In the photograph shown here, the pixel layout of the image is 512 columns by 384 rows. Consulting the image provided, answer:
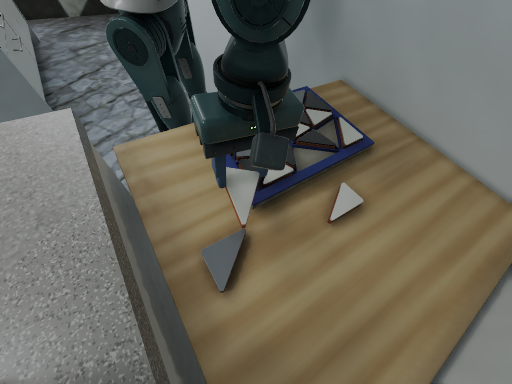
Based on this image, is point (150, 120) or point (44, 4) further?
point (44, 4)

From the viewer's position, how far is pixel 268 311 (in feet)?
0.92

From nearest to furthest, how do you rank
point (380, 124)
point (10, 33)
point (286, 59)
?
point (286, 59)
point (380, 124)
point (10, 33)

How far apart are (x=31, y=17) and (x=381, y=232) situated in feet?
12.71

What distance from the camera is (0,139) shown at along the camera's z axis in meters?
0.30

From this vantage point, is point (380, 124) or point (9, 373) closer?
point (9, 373)

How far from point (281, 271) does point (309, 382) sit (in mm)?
129

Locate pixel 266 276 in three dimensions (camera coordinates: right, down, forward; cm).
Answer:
(1.6, 12.7, 30.4)

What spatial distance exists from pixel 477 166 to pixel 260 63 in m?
0.60

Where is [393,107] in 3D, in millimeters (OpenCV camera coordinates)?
(382, -235, 564)

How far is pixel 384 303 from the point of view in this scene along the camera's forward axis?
0.30 m

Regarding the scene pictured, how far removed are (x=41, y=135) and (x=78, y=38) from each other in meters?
2.89

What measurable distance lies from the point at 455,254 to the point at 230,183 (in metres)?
0.41

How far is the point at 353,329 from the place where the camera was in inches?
11.04

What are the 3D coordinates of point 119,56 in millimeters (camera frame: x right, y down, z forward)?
(-368, -366, 548)

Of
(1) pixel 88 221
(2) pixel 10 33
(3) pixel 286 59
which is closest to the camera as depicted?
(3) pixel 286 59

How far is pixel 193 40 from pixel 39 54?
2.27m

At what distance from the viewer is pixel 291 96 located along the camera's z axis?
0.22m

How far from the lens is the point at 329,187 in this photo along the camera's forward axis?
40.9 cm

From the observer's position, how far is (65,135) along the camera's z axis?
0.32 meters

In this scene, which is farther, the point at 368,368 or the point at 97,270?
the point at 368,368

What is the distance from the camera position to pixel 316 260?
326mm

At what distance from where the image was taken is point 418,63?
0.48 m
